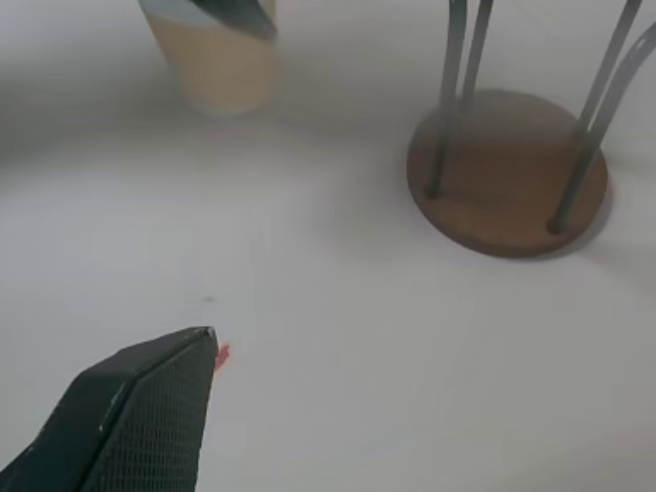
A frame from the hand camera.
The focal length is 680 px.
[request] Tell me the distance from the viewpoint to the holder at (511, 176).
[a] 35.0 cm [b] 53.6 cm
[reply] [a]
[request] Tell me the distance from the viewpoint to the surface at (619, 219).
[a] 17.7 cm [b] 34.2 cm
[reply] [b]
[request] Tell me the distance from the viewpoint to the surface at (523, 376).
[a] 29.8 cm [b] 63.9 cm
[reply] [a]
[request] Tell me the distance from the viewpoint to the surface at (45, 445).
[a] 6.8 cm [b] 13.9 cm
[reply] [a]
